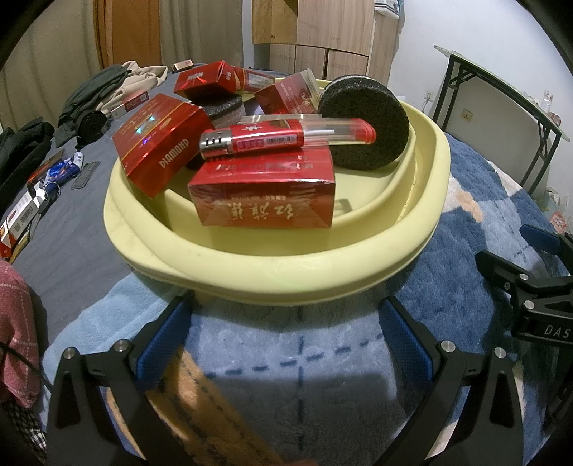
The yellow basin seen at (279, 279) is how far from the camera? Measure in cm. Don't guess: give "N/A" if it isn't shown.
about 6.9 cm
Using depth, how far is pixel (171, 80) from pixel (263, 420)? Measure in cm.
about 61.6 cm
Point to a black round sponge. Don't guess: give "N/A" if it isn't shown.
(375, 101)
